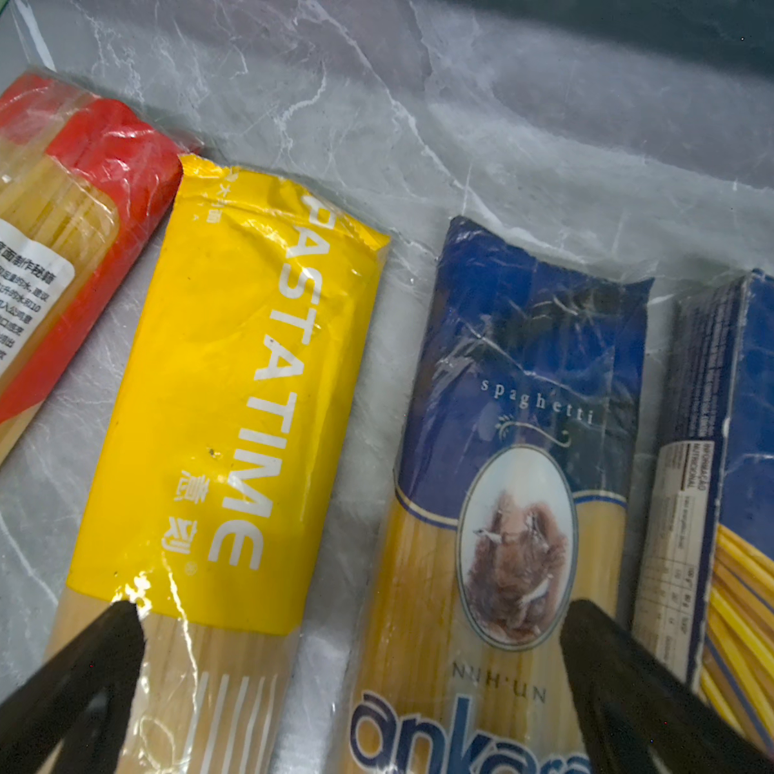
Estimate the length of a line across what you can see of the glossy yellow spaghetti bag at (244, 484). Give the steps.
Physical span ≈ 7.6 cm
Edges: (103, 451), (327, 504)
Span in pixels = √((327 - 103)² + (504 - 451)²) = 230 px
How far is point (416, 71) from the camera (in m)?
0.21
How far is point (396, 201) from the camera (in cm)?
19.5
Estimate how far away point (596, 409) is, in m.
0.15
